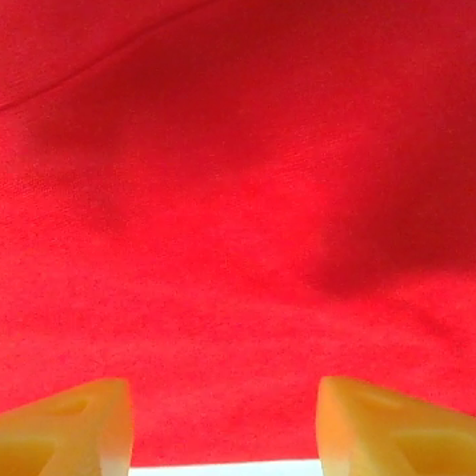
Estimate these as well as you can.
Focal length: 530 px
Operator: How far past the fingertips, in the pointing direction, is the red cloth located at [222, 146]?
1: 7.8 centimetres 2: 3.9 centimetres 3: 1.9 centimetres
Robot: 3: 1.9 centimetres
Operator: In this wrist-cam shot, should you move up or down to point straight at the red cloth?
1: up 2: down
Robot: 1: up
